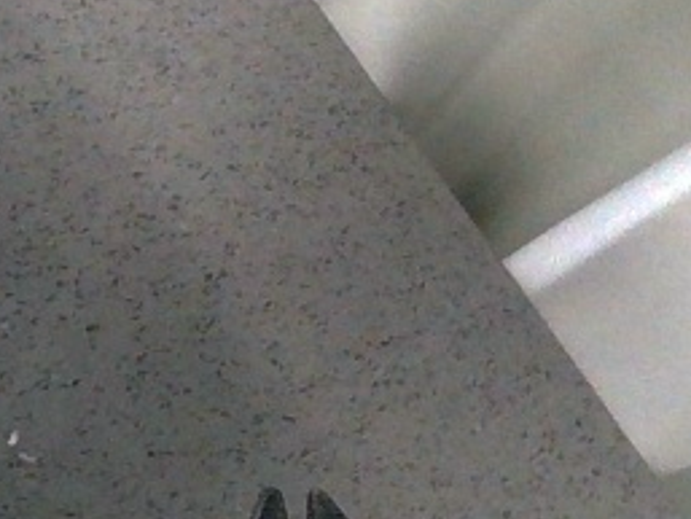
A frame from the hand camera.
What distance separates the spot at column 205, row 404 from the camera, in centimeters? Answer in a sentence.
The photo places the spot at column 205, row 404 at a depth of 32.8 centimetres.
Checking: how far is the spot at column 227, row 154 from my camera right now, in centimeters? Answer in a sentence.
Seen from the camera, the spot at column 227, row 154 lies at a depth of 36.9 centimetres.
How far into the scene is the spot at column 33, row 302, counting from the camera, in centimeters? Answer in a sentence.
The depth of the spot at column 33, row 302 is 31.8 centimetres.
